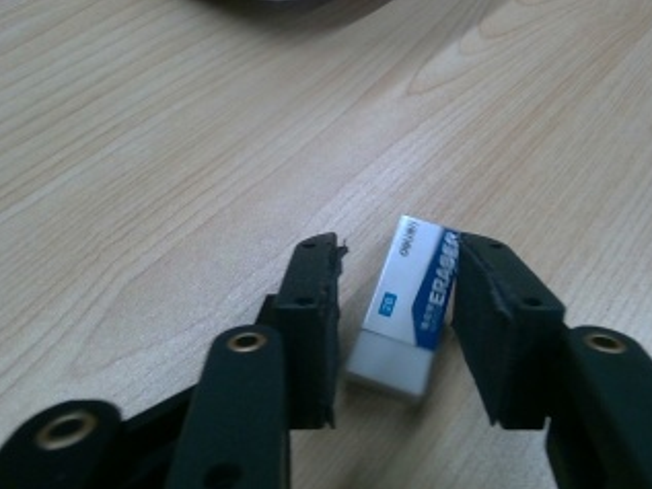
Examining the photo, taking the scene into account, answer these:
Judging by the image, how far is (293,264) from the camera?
0.279 feet

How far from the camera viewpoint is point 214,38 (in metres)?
0.17

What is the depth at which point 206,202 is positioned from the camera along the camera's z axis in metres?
0.13

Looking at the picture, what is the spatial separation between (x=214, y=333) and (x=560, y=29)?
173 mm

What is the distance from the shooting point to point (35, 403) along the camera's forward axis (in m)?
0.10

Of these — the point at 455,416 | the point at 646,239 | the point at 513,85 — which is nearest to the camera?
the point at 455,416

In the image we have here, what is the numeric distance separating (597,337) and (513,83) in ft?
0.39

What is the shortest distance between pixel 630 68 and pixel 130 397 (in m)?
0.20

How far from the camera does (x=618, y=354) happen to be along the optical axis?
61 millimetres

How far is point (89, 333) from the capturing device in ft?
0.37

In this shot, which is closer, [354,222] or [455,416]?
[455,416]

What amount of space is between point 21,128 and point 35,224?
40mm

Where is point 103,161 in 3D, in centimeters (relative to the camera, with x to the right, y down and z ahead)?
(-6.8, -2.6, 14.1)

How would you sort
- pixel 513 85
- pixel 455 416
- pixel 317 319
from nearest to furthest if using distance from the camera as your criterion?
pixel 317 319, pixel 455 416, pixel 513 85

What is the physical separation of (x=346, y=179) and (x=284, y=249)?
0.03 metres

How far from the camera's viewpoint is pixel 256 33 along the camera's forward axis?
0.17 meters

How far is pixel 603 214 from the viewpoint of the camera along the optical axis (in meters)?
0.13

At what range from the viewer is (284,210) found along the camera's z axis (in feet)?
0.43

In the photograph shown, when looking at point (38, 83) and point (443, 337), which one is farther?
point (38, 83)

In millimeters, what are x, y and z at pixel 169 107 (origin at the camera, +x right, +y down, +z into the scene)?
(-52, -46, 152)

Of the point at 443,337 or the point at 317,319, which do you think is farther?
the point at 443,337

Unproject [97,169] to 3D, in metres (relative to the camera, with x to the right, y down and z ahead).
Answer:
(-0.069, -0.023, 0.140)
